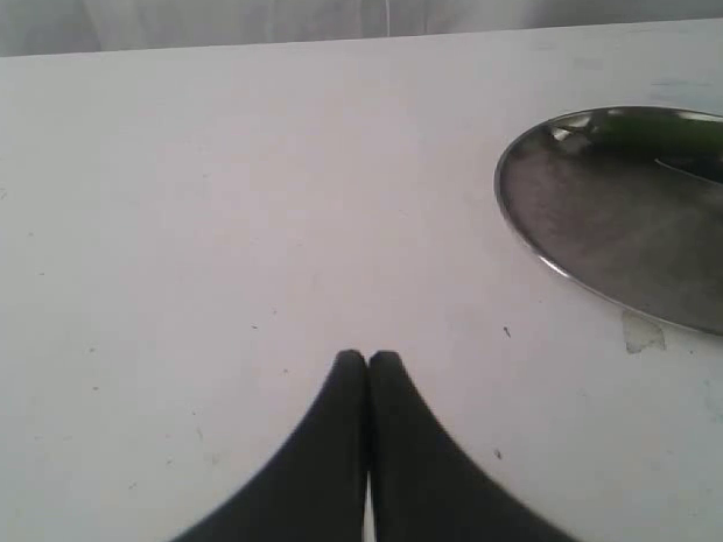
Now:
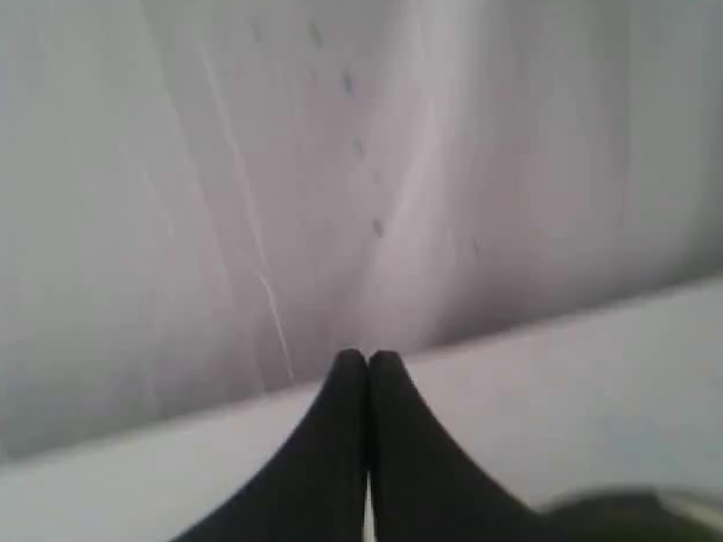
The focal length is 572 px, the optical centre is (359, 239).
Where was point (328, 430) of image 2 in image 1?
on the gripper
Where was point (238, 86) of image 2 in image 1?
out of view
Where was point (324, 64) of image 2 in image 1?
out of view
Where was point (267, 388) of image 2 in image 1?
[365, 40]
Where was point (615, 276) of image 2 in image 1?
out of view
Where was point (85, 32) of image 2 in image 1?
out of view
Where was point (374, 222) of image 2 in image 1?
out of view
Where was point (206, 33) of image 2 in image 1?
out of view
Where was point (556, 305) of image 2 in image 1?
[662, 23]
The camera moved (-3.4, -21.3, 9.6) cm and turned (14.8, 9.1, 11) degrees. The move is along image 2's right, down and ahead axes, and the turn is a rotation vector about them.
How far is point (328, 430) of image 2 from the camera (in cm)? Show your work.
In image 1: it moves with the camera, so can't triangulate
Depth by eye ≈ 8.5 cm
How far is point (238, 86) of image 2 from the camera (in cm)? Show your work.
In image 1: out of view, so can't triangulate
Depth by eye ≈ 50.4 cm
